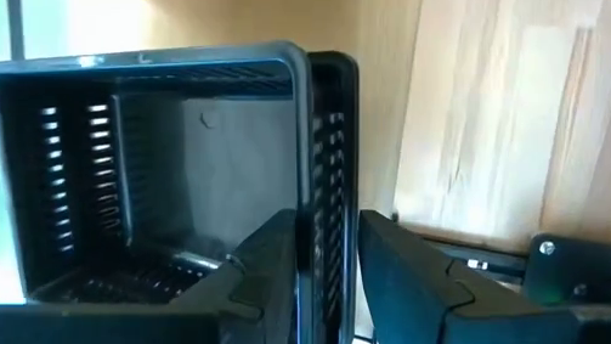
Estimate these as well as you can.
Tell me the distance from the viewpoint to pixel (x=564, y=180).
Roughly 11.7 inches.
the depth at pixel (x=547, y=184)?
It's roughly 11.8 inches from the lens.
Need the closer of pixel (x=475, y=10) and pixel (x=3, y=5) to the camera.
Pixel (x=475, y=10) sits closer.
